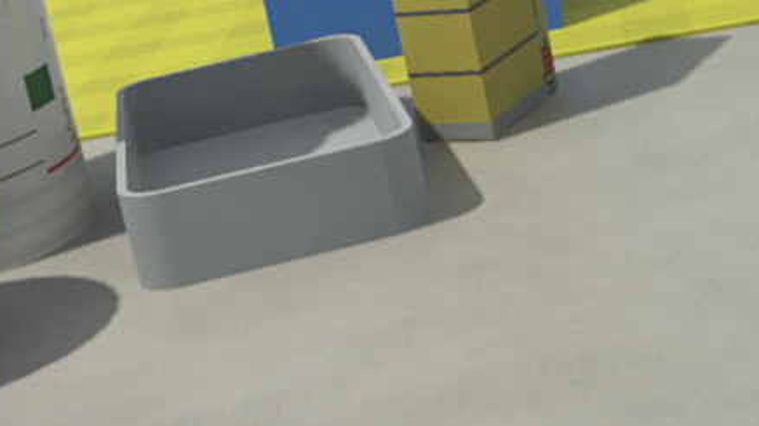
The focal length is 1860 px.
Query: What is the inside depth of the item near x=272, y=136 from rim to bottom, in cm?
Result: 1.7 centimetres
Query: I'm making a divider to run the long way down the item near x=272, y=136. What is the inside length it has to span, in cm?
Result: 8.7 centimetres
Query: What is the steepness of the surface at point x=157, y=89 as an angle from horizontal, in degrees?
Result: 89 degrees
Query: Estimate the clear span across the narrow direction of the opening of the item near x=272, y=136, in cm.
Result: 5.3 centimetres
